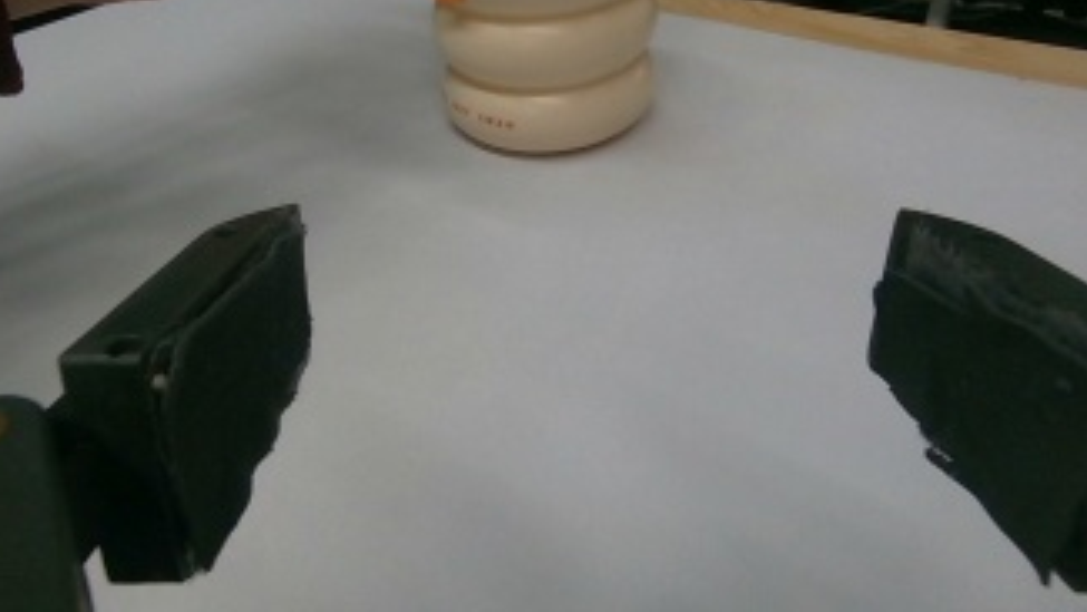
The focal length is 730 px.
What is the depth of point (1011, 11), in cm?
172.2
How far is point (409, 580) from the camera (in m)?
0.177
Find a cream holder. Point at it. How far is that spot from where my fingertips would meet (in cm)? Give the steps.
Where the fingertips would meet: pixel (575, 252), depth ≈ 11.2 cm
Cream holder: pixel (546, 1), depth ≈ 28.4 cm
Ahead = object depth − fingertip depth = 28.4 − 11.2 = 17.2 cm
Right of the fingertips ≈ 0.3 cm
Down from the fingertips ≈ -8.8 cm
Distance = √(ahead² + right² + down²) = √(17.2² + 0.3² + (-8.8)²) = 19.3 cm
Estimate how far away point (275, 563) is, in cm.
18.4
